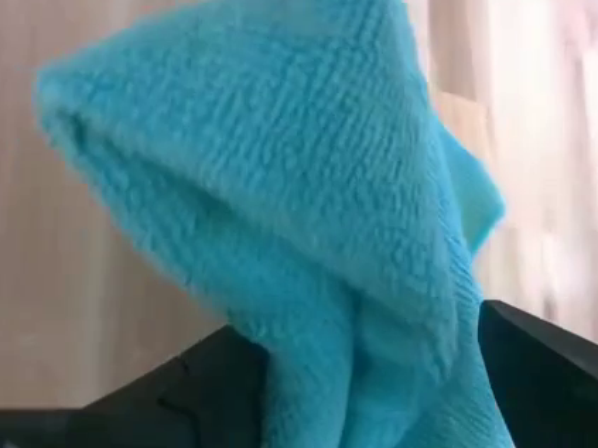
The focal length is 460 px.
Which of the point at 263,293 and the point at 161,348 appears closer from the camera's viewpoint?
the point at 263,293

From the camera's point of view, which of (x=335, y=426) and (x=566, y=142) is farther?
(x=566, y=142)

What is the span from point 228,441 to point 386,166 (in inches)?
1.89

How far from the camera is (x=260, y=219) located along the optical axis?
0.068 m

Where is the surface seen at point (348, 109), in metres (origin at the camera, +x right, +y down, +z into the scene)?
(0.007, -0.016, 0.066)

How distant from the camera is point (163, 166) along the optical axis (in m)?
0.066

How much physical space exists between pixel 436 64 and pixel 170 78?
18.4cm

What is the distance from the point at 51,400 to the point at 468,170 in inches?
7.05

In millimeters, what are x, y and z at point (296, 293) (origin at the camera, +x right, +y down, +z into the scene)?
(0, 11, 76)

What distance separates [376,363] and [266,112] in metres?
0.050

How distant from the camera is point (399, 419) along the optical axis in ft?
0.294

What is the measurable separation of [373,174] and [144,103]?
33mm

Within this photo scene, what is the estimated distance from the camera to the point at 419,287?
0.073 meters

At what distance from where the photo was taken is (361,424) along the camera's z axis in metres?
0.090

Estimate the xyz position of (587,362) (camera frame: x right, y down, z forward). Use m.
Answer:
(0.046, 0.022, 0.068)

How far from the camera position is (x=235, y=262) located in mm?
72

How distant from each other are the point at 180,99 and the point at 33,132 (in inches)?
3.75

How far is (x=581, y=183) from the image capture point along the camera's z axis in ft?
0.849

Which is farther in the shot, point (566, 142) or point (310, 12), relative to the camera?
point (566, 142)

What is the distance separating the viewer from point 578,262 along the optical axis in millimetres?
247

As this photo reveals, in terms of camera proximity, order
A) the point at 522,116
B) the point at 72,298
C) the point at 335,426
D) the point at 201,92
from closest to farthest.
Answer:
the point at 201,92 → the point at 335,426 → the point at 72,298 → the point at 522,116

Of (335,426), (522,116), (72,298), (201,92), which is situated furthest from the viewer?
(522,116)

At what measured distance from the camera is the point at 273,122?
0.210 feet
